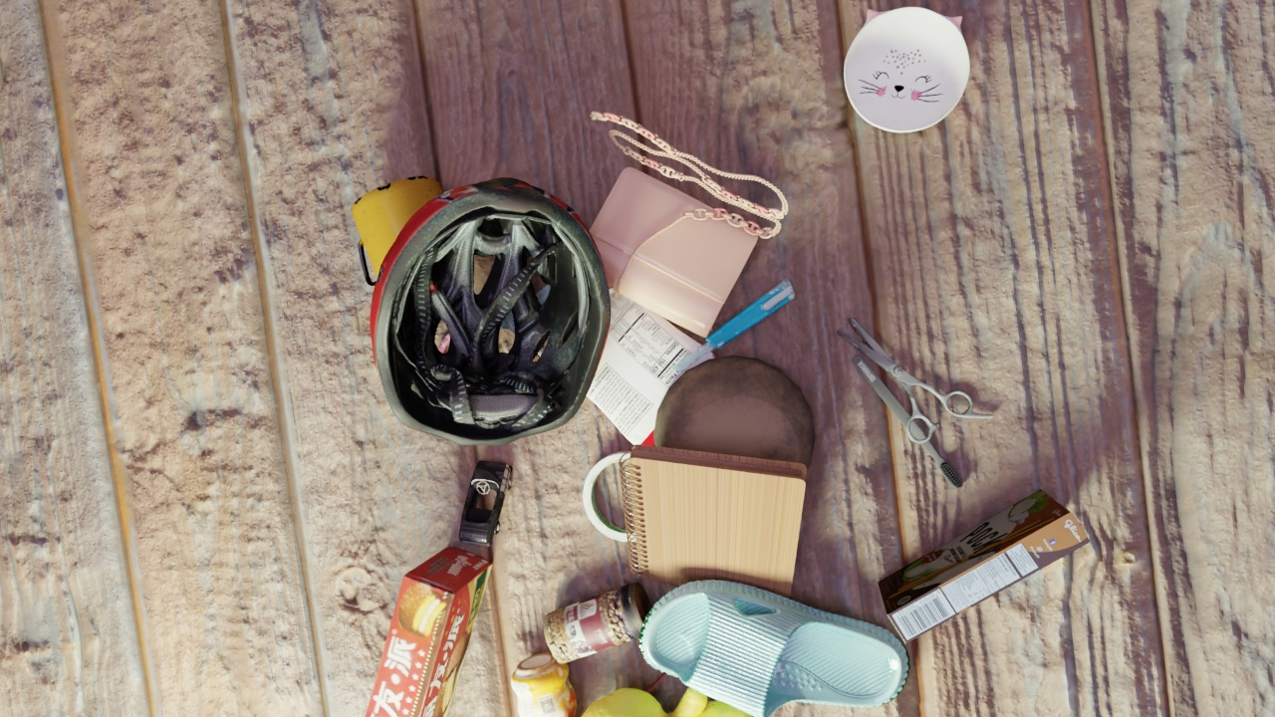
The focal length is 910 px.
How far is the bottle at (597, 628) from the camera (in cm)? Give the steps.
Edges: (545, 642), (649, 606)
Real span parallel to the image plane ≈ 11.7 cm
Apparent span = sqrt((649 - 545)^2 + (642 - 606)^2) = 110 px
Distance = focal length * real span / apparent span = 910 * 11.7 / 110 = 96.8 cm
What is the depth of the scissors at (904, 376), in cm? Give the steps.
Edges: (848, 321), (993, 417)
Real span parallel to the image plane ≈ 17.4 cm
Apparent span = sqrt((993 - 848)^2 + (417 - 321)^2) = 174 px
Distance = focal length * real span / apparent span = 910 * 17.4 / 174 = 91.0 cm
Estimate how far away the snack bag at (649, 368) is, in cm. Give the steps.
Edges: (663, 319), (609, 421)
Real span parallel to the image plane ≈ 12.0 cm
Apparent span = sqrt((663 - 609)^2 + (421 - 319)^2) = 115 px
Distance = focal length * real span / apparent span = 910 * 12.0 / 115 = 95.0 cm
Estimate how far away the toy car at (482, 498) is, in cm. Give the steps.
Edges: (496, 461), (474, 545)
Real span parallel to the image plane ≈ 9.3 cm
Apparent span = sqrt((496 - 474)^2 + (545 - 461)^2) = 87 px
Distance = focal length * real span / apparent span = 910 * 9.3 / 87 = 97.3 cm
